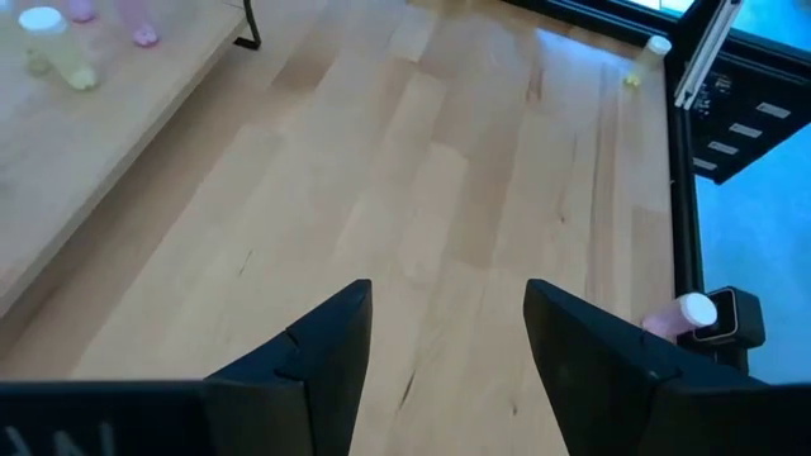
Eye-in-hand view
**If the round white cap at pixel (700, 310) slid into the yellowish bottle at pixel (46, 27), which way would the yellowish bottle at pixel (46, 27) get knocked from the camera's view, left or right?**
left

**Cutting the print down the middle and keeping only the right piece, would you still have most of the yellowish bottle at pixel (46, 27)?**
no

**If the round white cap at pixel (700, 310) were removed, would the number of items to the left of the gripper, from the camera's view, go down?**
no

